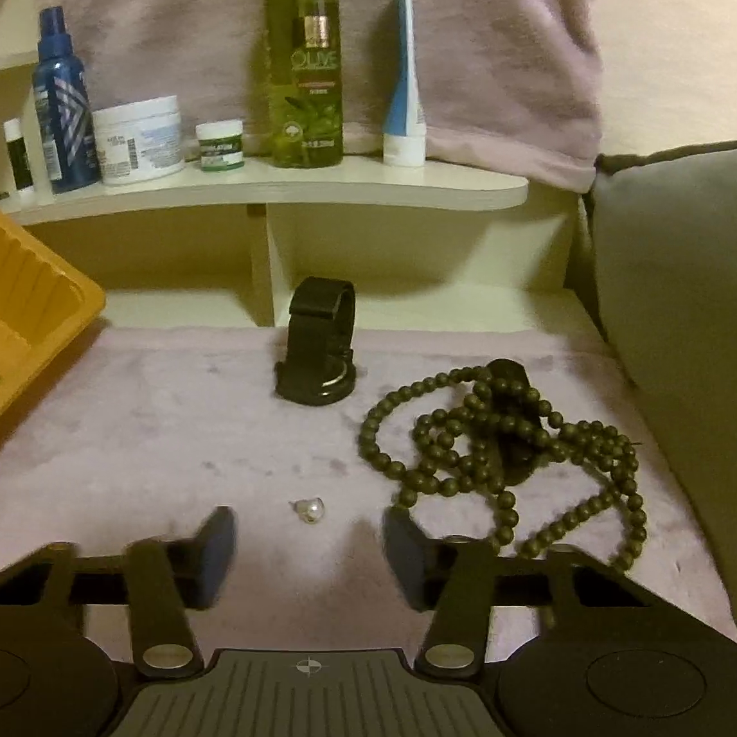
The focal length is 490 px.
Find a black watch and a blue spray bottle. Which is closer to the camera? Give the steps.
Black watch: at (319, 351), depth ≈ 23.4 cm
Blue spray bottle: at (62, 100), depth ≈ 26.1 cm
Depths: 23.4 < 26.1
Closer: black watch
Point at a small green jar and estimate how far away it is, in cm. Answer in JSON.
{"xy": [220, 145], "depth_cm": 27.7}
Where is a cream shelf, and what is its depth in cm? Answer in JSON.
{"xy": [310, 184], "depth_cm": 25.0}
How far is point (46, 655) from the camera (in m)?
0.051
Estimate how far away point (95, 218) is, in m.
0.359
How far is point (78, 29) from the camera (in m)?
0.256
